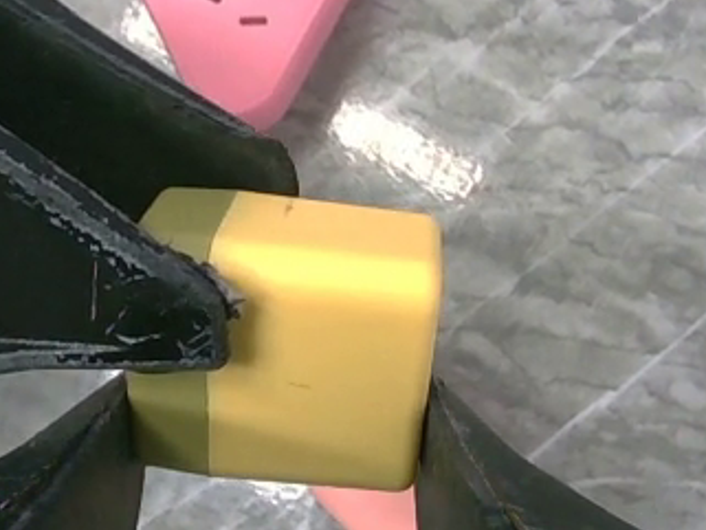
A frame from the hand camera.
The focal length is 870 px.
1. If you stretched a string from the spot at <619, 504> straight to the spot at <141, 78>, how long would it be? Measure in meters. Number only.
0.174
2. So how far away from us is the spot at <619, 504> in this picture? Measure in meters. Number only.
0.234
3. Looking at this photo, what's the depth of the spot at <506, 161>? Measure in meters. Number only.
0.248
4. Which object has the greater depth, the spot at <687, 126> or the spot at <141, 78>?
spot at <687, 126>
